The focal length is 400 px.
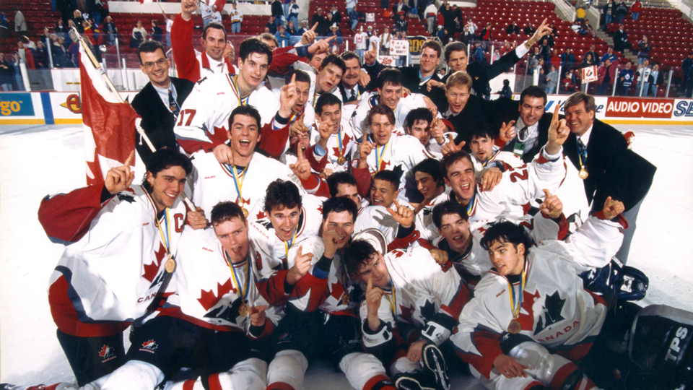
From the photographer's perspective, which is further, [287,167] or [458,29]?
[458,29]

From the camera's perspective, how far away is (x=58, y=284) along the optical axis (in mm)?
2121

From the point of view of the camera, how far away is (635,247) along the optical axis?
4.19 meters

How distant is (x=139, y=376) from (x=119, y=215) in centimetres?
85

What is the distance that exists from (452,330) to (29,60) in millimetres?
12149

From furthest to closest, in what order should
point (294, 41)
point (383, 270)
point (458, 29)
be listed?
point (458, 29), point (294, 41), point (383, 270)

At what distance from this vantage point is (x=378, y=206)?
10.7ft

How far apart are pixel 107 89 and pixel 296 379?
237 centimetres

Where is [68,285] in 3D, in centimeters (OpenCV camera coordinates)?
(-149, 48, 212)

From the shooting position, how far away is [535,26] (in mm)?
17297

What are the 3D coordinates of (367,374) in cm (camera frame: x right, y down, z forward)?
(12, 100, 222)

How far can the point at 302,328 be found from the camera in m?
2.54

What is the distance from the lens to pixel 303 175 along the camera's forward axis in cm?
317

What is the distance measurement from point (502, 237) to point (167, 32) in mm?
11230

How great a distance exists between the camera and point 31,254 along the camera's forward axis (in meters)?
3.83

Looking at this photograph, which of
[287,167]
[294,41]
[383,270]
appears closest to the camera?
[383,270]

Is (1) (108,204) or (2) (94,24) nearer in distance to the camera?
(1) (108,204)

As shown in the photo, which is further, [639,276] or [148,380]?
[639,276]

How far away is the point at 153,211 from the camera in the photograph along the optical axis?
2387 mm

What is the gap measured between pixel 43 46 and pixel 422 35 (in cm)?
1208

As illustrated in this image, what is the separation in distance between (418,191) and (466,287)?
1408mm

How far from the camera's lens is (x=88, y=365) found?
2174 mm

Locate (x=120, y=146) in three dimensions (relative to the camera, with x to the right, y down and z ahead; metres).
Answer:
(-1.64, -0.35, 2.88)
